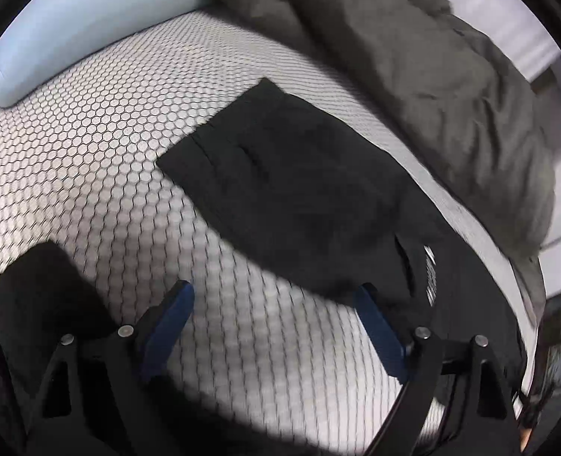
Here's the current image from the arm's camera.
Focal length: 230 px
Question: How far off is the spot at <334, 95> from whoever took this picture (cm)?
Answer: 26.6

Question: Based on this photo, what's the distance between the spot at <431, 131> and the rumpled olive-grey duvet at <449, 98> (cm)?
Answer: 7.6

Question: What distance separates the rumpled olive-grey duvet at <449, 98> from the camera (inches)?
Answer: 10.5

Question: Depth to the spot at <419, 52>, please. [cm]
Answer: 24.5

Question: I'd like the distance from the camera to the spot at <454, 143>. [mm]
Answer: 294

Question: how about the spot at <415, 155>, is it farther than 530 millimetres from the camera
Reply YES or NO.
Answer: NO

